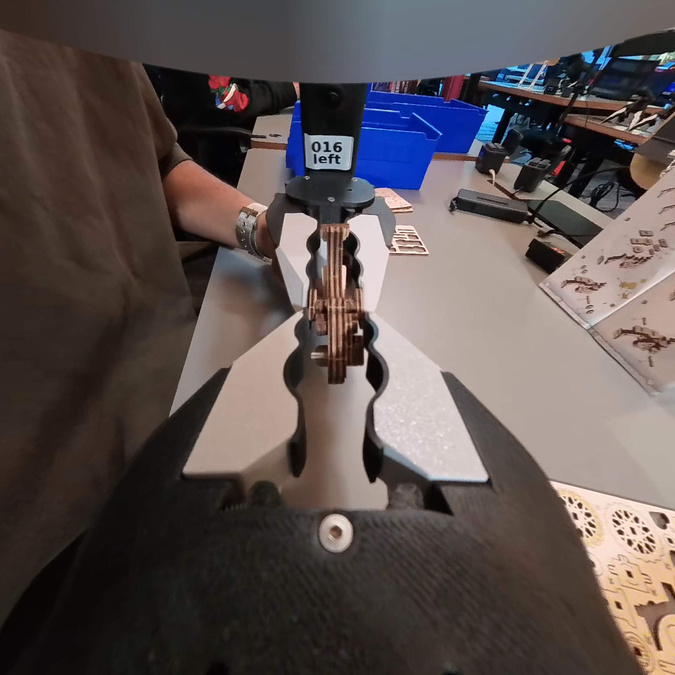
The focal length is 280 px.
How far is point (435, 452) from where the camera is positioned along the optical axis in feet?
0.222

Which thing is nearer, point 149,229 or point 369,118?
point 149,229

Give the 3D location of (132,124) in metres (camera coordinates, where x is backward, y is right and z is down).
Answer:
(-0.221, -0.160, -0.166)

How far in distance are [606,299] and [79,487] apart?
501mm

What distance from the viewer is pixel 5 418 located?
0.138 metres

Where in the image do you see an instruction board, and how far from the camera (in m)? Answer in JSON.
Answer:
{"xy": [639, 303], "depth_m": 0.294}

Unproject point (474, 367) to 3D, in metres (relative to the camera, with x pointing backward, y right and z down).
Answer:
(-0.279, 0.135, 0.029)

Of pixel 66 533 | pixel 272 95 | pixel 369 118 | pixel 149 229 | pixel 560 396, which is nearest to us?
pixel 66 533

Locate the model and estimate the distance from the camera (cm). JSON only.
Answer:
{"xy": [338, 328], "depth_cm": 13.7}

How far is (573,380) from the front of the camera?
27.7 centimetres

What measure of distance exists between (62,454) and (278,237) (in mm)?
185

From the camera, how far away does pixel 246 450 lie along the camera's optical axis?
0.223 feet

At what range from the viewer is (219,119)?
3.000ft

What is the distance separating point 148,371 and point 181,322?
0.223ft

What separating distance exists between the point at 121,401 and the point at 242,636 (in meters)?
0.221

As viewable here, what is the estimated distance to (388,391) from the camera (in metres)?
0.085

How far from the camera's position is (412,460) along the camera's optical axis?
0.066m

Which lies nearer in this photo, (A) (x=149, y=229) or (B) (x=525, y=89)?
(A) (x=149, y=229)

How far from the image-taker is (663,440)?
0.239 m
